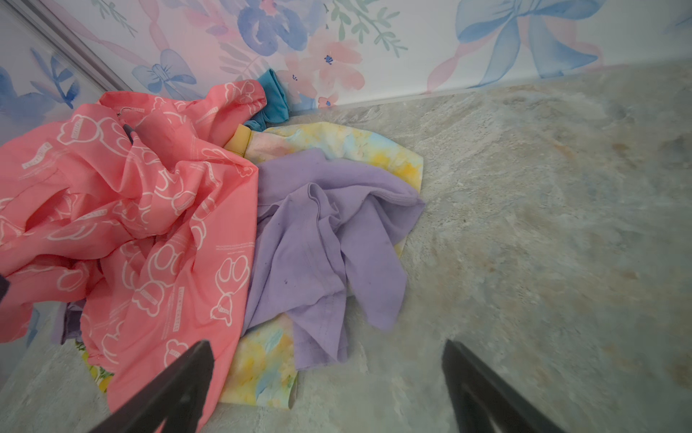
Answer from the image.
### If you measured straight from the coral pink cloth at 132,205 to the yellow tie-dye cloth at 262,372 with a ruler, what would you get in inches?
8.3

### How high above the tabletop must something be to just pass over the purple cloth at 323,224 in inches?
2.3

